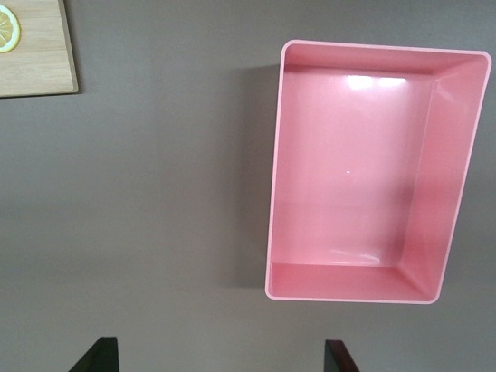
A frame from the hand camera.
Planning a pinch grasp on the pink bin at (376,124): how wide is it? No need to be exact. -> 25 centimeters.
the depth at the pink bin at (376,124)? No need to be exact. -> 51 centimeters.
